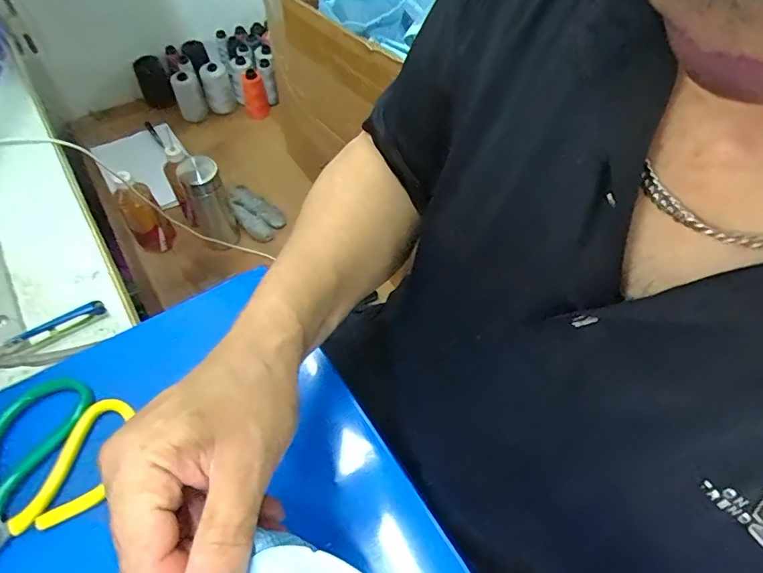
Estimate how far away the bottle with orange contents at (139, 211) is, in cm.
88.6
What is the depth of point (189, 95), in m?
1.069
